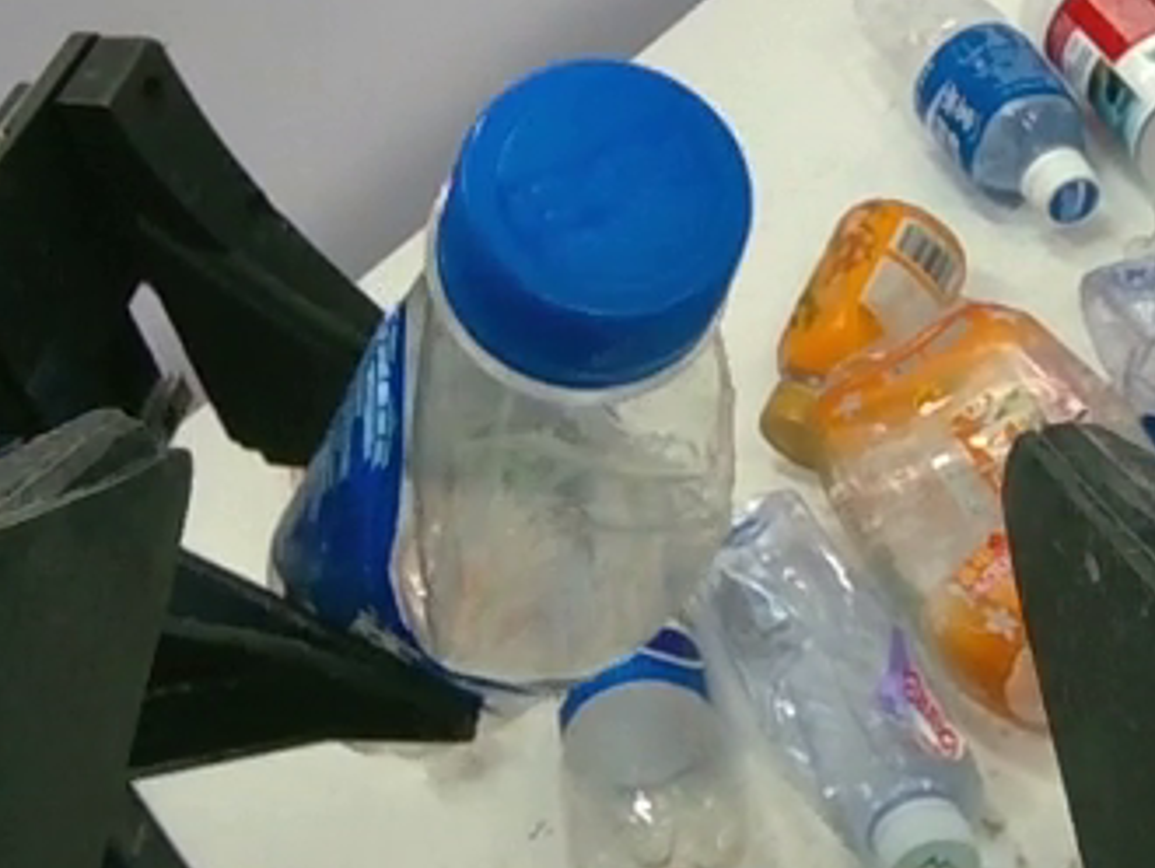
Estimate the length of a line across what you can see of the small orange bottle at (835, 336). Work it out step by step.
Actual size ≈ 12.1 cm
Opposite edges: (760, 427), (935, 217)
Apparent size = √((935 - 760)² + (427 - 217)²) = 273 px
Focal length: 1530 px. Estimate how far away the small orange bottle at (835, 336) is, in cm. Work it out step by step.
Depth = focal length × actual size / apparent size = 1530 × 12.1 / 273 = 67.8 cm
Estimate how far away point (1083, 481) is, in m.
0.13
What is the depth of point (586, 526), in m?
0.18
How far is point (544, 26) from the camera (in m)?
0.97
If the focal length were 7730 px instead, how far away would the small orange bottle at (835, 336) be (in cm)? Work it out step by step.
Depth = focal length × actual size / apparent size = 7730 × 12.1 / 273 = 342.6 cm
